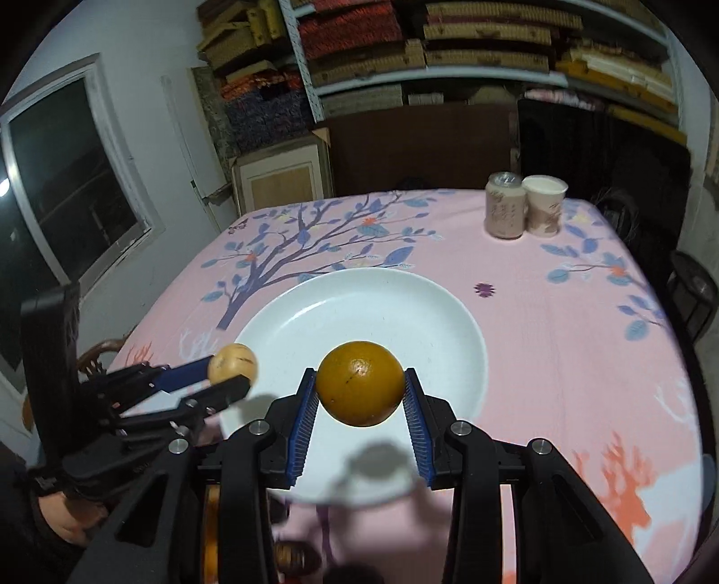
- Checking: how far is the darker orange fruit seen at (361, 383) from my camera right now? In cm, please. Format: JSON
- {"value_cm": 9.9}
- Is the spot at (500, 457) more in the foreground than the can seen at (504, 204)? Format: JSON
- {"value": true}
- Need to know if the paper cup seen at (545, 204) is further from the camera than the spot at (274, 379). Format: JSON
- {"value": true}
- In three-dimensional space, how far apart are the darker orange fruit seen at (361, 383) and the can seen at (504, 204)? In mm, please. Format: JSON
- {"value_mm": 368}
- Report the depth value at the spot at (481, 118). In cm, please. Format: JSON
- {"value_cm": 88.6}
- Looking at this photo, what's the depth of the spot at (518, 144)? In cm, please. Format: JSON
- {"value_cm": 88.8}
